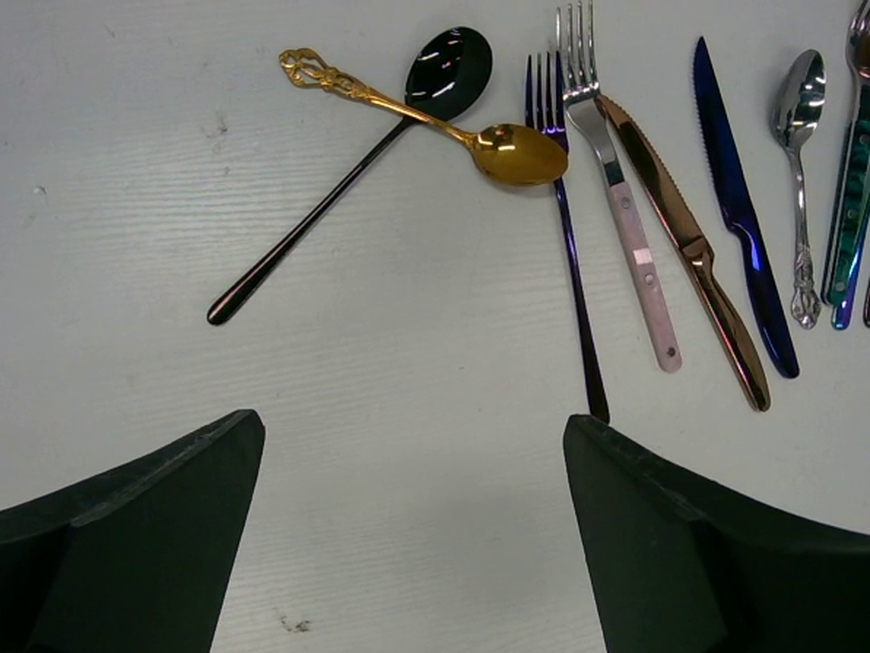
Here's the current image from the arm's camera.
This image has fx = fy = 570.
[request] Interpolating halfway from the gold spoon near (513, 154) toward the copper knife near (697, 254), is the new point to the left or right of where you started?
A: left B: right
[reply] B
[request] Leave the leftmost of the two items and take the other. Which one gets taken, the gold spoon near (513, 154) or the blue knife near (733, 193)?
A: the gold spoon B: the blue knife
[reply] B
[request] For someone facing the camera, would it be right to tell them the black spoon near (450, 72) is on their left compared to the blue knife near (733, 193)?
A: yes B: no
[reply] B
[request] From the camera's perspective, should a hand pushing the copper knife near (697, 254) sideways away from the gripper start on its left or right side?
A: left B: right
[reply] A
